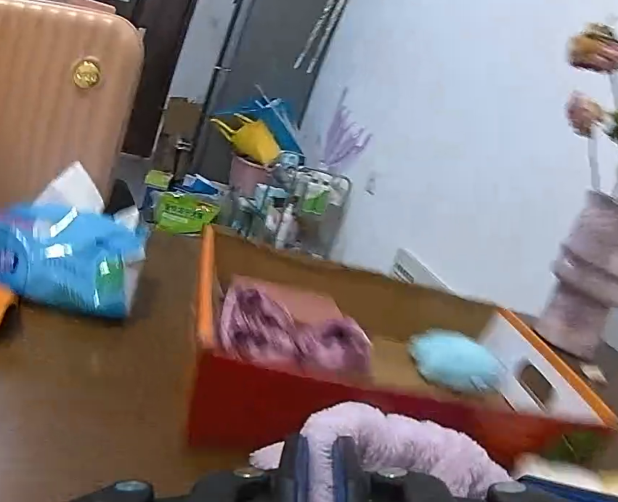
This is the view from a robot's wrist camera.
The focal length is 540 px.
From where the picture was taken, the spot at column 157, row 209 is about 284 centimeters away.
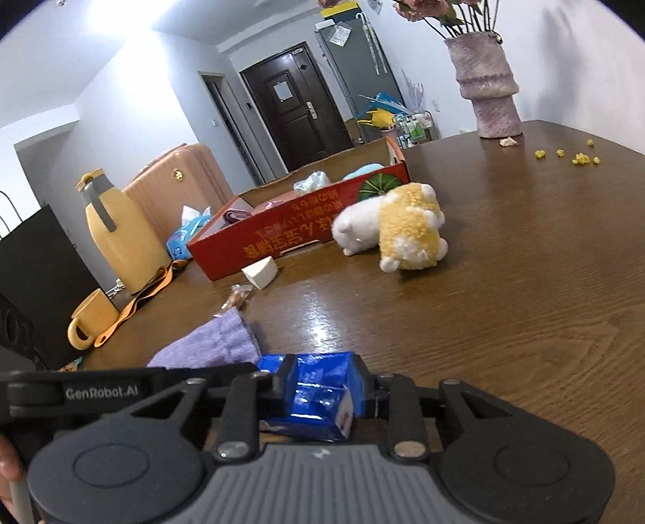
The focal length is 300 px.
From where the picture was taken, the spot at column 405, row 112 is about 200 centimeters away.
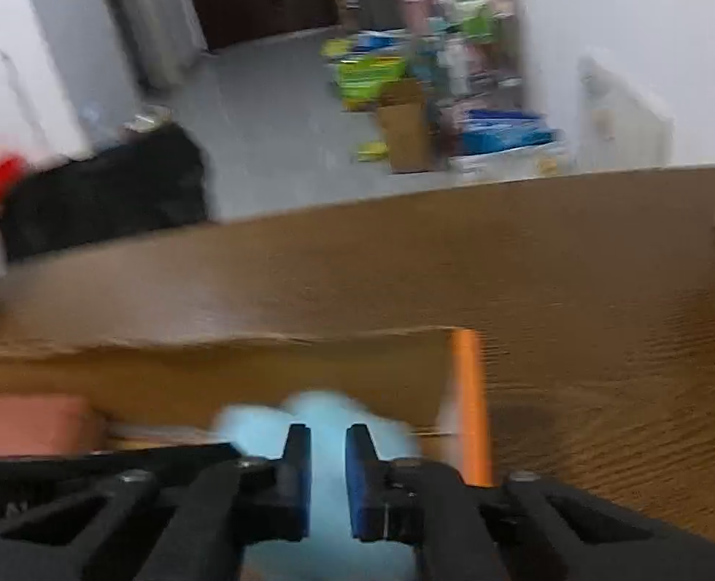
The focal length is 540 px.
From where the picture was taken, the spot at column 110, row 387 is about 25 centimeters away.
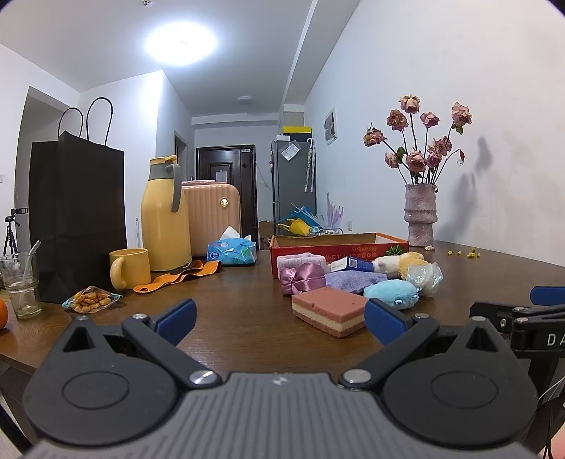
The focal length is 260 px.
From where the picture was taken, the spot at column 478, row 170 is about 78 centimeters away.
